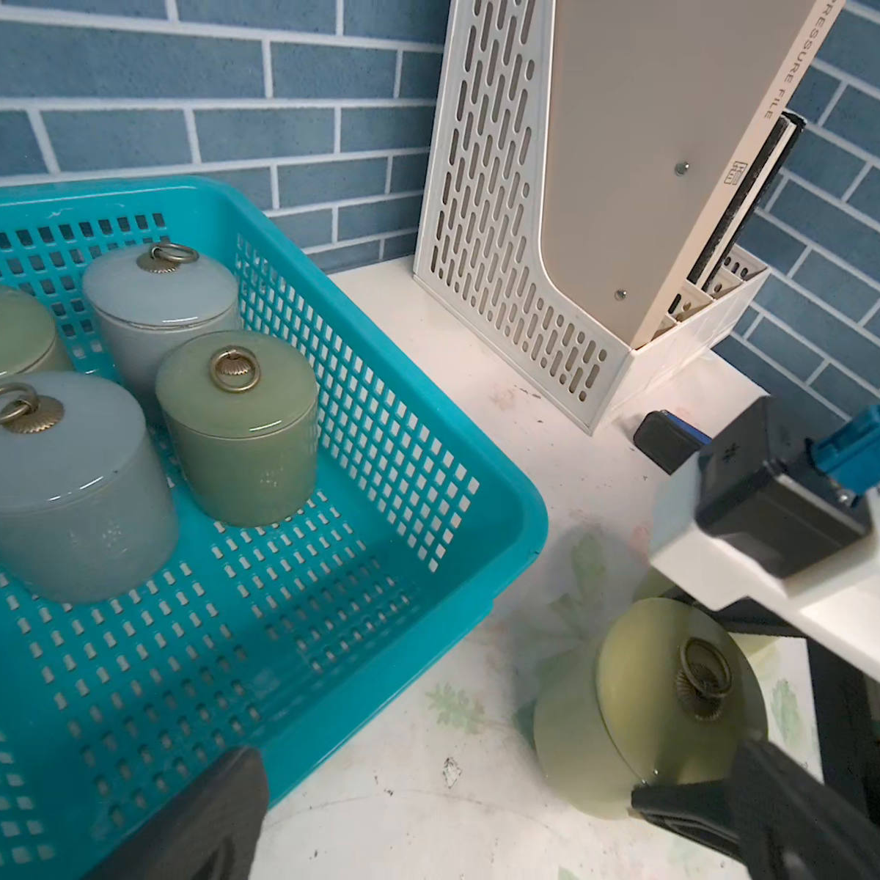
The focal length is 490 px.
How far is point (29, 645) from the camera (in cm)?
25.2
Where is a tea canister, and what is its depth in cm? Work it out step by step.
Position in the image: (40, 463)
Endpoints: (7, 383), (90, 602)
Apparent size = √((90 - 7)² + (602 - 383)²) = 234 px
Actual size ≈ 10.9 cm
Distance = focal length × actual size / apparent size = 490 × 10.9 / 234 = 22.8 cm
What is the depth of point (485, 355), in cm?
49.1
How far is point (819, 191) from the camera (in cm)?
52.9
